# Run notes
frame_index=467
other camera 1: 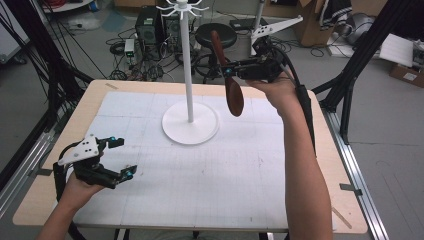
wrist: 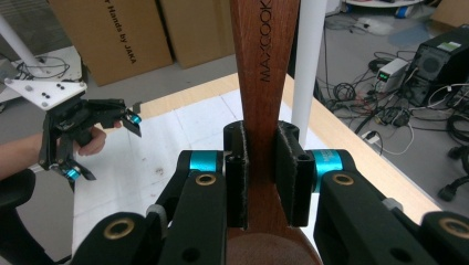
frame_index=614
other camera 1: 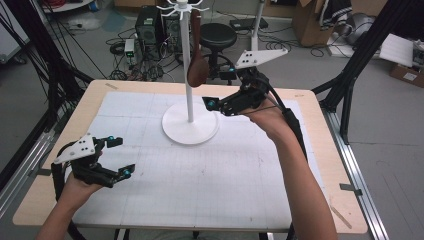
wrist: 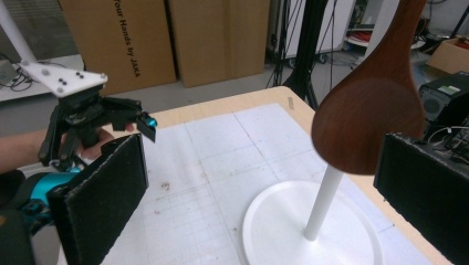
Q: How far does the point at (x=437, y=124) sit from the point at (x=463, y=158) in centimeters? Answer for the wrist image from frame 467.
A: 36.7 centimeters
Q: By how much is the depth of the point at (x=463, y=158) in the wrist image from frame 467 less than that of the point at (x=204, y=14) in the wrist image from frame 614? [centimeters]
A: 65.8 centimeters
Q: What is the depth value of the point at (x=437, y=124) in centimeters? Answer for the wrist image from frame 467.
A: 136.1 centimeters
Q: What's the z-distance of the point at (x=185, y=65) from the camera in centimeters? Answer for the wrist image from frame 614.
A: 189.1 centimeters
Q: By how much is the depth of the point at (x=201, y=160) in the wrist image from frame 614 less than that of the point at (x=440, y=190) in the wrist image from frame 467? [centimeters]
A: 56.7 centimeters
